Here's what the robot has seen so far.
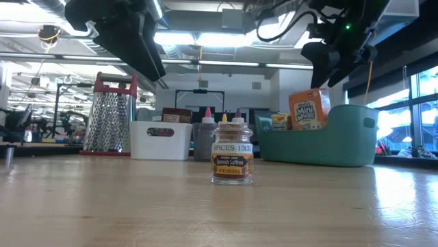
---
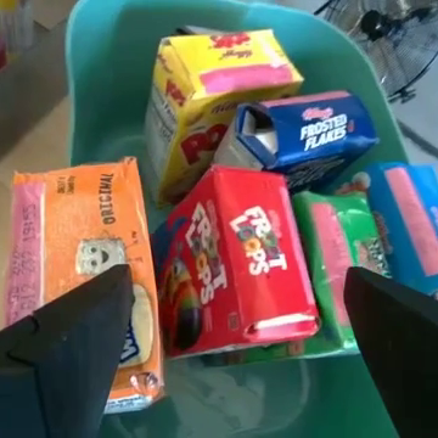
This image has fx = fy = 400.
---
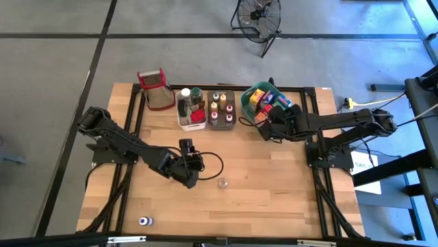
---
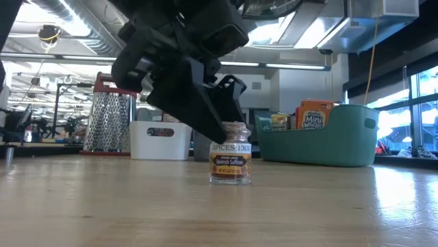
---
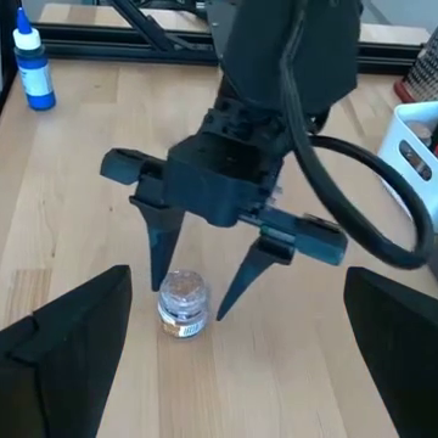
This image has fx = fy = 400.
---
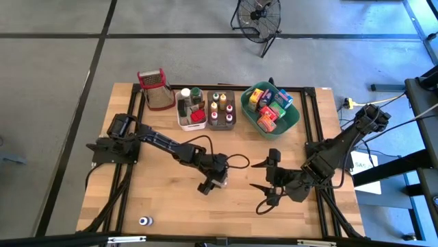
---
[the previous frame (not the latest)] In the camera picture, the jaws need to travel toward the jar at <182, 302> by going down.
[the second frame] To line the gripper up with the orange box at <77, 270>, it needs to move 5.5 centimeters left.
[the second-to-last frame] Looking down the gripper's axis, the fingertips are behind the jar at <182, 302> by 15.8 centimeters.
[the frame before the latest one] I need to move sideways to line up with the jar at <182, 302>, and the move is 2.8 centimeters left.
